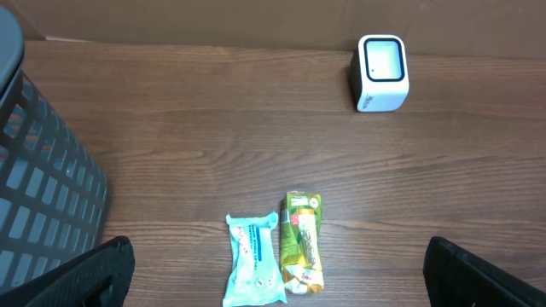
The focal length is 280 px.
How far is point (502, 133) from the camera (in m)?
0.536
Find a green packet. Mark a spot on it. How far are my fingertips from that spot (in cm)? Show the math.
Where the fingertips would meet: pixel (271, 252), depth ~ 9.5 cm
Green packet: pixel (302, 204), depth ~ 39.9 cm
Forward = object depth - fingertip depth = 39.9 - 9.5 = 30.4 cm
Right of the fingertips ~ 4.1 cm
Down from the fingertips ~ 3.8 cm
Total distance = sqrt(forward**2 + right**2 + down**2) = sqrt(30.4**2 + 4.1**2 + 3.8**2) = 30.9 cm
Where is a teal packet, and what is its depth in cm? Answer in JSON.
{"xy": [254, 289], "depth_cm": 36.6}
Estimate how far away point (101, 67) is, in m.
0.541
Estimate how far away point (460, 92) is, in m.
0.575
